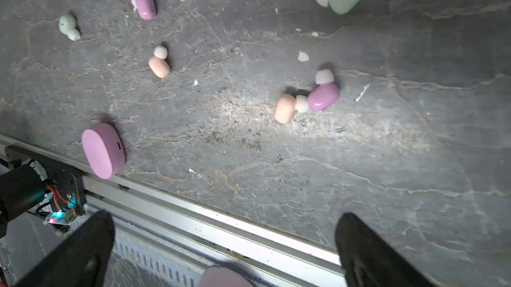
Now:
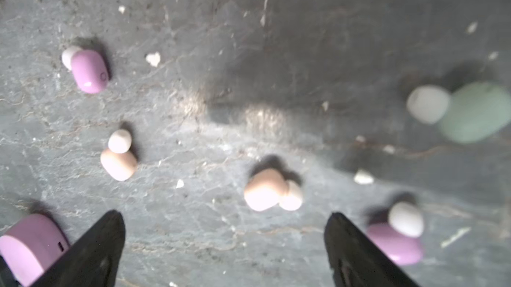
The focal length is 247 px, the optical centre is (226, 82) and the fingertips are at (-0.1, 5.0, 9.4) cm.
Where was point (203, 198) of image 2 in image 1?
[210, 91]
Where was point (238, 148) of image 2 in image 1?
[229, 49]
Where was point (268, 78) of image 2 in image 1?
out of view
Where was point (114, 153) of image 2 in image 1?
[157, 59]
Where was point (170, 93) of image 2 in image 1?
[190, 17]
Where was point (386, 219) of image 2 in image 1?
[315, 83]
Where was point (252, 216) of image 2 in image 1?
[240, 100]
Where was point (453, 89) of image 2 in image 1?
out of view
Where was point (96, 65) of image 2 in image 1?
[149, 1]
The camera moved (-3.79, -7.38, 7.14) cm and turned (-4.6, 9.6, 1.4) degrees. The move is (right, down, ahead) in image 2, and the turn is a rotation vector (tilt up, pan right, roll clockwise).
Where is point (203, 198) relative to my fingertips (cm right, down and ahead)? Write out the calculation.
Match in image 1: (210, 91)
Lens distortion: small
Without the rotation = (210, 91) rotated by (4.6, -9.6, -1.4) degrees = (168, 72)
Disparity in y = 72 - 198 = -126 px
Pixels from centre = 72 - 82 = -10 px
Depth = (focal length × move down - pixels from centre × move ahead) / disparity = (247 × (-7.38) - (-10) × 7.14) / (-126) = (-1822.86 - (-71.4)) / (-126) = -1751.46 / (-126) = 13.9 cm
Right of the camera ≈ -1.3 cm
Down from the camera ≈ 6.1 cm
From the fingertips = (right, down, depth) - fingertips = (-1.3, 6.1, 13.9) - (-0.1, 5.0, 9.4) = (-1.2, 1.1, 4.5) cm
Between the fingers? no
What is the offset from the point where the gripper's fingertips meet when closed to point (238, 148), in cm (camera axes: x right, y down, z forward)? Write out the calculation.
Match in image 1: (229, 49)
Lens distortion: small
Without the rotation = (229, 49) rotated by (4.6, -9.6, -1.4) degrees = (186, 28)
Disparity in y = 28 - 148 = -120 px
Pixels from centre = 28 - 82 = -54 px
Depth = (focal length × move down - pixels from centre × move ahead) / disparity = (247 × (-7.38) - (-54) × 7.14) / (-120) = (-1822.86 - (-385.56)) / (-120) = -1437.3 / (-120) = 12.0 cm
Right of the camera ≈ 0.6 cm
Down from the camera ≈ 3.0 cm
From the fingertips = (right, down, depth) - fingertips = (0.6, 3.0, 12.0) - (-0.1, 5.0, 9.4) = (0.7, -2.0, 2.6) cm
Between the fingers? no
